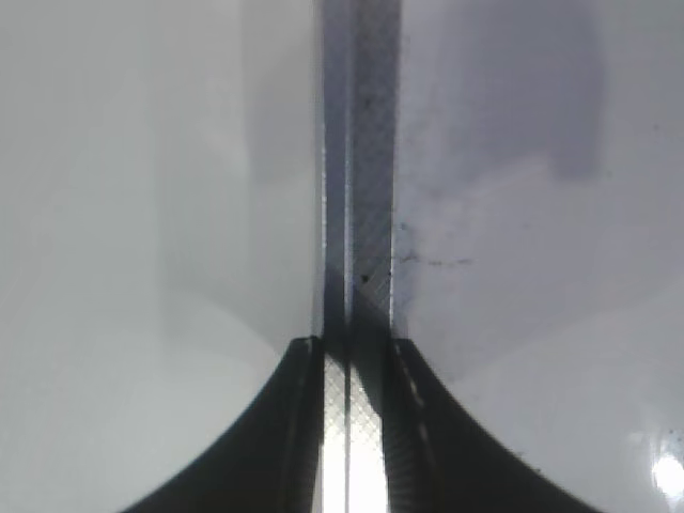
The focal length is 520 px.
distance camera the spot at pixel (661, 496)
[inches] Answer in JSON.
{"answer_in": 5.4}

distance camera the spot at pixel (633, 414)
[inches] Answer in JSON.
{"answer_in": 5.2}

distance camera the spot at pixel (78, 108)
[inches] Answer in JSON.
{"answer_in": 4.4}

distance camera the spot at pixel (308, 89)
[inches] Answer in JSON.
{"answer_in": 4.4}

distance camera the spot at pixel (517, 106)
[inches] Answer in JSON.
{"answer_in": 4.5}

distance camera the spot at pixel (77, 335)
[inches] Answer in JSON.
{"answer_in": 4.8}

